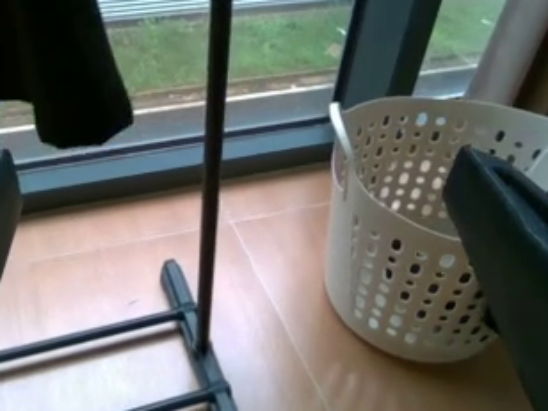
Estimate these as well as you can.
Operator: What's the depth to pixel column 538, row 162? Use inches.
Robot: 42.5 in
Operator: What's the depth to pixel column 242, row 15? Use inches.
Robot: 50.4 in
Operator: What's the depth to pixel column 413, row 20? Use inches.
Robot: 48.6 in
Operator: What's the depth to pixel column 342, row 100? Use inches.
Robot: 59.2 in
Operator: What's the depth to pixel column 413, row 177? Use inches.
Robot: 47.9 in
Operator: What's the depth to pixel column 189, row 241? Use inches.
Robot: 49.4 in
